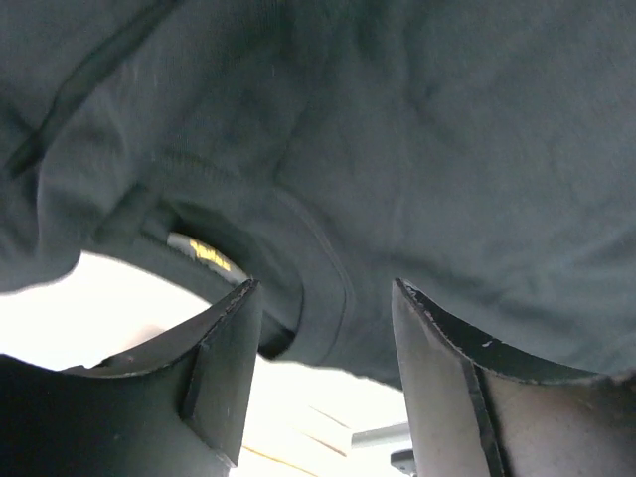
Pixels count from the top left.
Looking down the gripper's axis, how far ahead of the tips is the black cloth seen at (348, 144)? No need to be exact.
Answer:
5 centimetres
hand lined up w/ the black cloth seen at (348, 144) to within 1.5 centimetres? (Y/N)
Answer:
N
